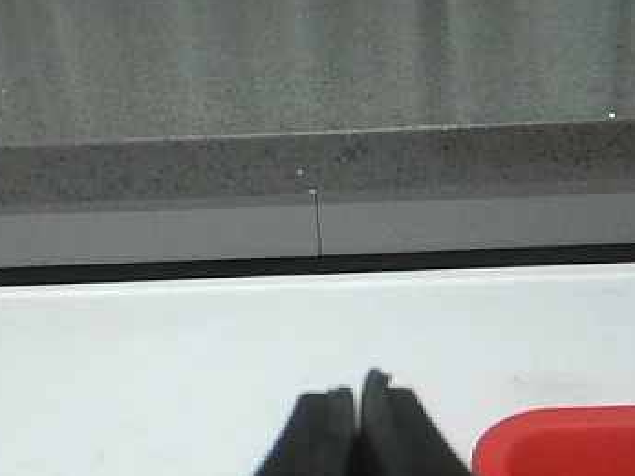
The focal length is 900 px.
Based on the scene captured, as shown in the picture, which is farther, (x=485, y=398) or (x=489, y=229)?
(x=489, y=229)

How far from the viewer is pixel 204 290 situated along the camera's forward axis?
56.5cm

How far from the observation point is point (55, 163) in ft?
1.791

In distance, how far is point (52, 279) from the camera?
1.965ft

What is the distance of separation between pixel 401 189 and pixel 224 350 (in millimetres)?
143

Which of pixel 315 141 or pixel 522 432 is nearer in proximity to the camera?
pixel 522 432

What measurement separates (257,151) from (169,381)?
14.5 centimetres

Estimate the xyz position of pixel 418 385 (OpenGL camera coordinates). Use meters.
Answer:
(0.052, -0.076, -0.459)

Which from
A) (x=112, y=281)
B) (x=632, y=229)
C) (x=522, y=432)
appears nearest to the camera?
(x=522, y=432)

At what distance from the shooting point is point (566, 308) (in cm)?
51.2

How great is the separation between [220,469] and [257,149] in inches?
7.80

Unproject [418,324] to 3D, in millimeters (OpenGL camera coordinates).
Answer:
(57, -50, -509)

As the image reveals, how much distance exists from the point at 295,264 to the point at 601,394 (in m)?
0.219

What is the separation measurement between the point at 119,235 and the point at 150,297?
0.049 meters

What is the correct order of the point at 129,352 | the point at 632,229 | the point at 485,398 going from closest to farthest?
the point at 485,398 < the point at 129,352 < the point at 632,229

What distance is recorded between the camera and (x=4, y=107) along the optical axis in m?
0.616

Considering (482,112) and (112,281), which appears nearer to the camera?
(482,112)

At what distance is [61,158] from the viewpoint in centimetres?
54.4

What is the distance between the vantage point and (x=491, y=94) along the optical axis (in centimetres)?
56.5

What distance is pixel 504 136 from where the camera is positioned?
517mm

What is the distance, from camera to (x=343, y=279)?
56.3 centimetres

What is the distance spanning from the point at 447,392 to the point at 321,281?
5.43 inches

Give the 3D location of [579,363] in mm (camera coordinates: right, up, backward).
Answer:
(137, -65, -464)
